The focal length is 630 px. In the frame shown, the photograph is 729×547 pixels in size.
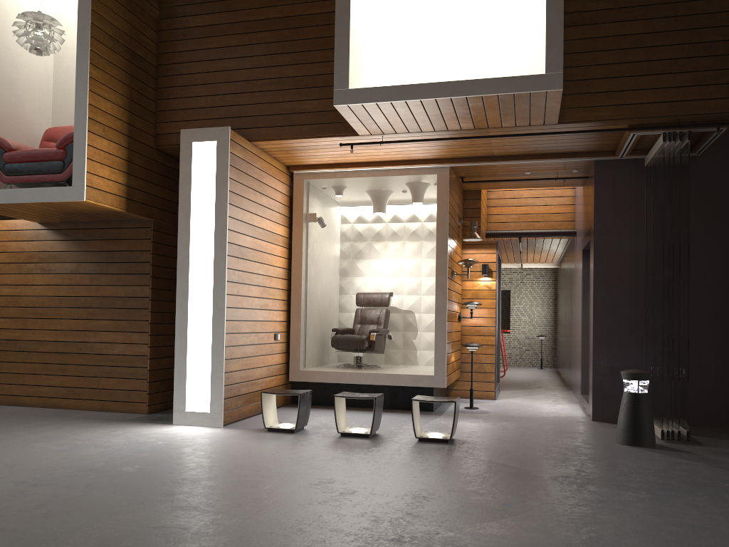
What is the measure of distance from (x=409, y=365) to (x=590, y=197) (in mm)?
3418

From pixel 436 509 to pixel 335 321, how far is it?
19.6 ft

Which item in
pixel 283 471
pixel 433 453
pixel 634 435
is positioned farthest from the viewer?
pixel 634 435

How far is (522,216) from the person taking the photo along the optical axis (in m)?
10.5

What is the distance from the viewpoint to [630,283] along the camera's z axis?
725 cm

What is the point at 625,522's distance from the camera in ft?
11.6

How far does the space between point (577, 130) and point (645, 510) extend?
381 centimetres

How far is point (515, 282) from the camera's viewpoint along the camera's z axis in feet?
54.9

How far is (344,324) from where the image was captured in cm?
967

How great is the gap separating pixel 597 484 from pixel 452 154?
4.27m

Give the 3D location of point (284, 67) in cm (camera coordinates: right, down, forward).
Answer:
(-87, -259, 689)

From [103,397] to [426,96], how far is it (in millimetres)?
4936

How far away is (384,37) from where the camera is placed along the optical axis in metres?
7.07

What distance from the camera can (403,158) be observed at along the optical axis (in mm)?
7551

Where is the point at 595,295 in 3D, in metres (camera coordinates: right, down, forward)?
(2.69, -0.11, 7.34)

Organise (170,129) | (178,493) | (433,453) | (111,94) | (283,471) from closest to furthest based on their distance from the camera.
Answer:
(178,493) < (283,471) < (433,453) < (111,94) < (170,129)

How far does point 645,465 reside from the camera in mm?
5016

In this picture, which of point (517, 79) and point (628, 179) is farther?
point (628, 179)

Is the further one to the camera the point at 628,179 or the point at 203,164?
the point at 628,179

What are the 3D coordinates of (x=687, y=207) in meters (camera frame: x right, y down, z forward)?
(3.11, -0.94, 6.08)

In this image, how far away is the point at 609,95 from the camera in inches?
238

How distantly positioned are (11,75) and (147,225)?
222 cm

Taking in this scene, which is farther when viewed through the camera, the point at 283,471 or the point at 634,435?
the point at 634,435
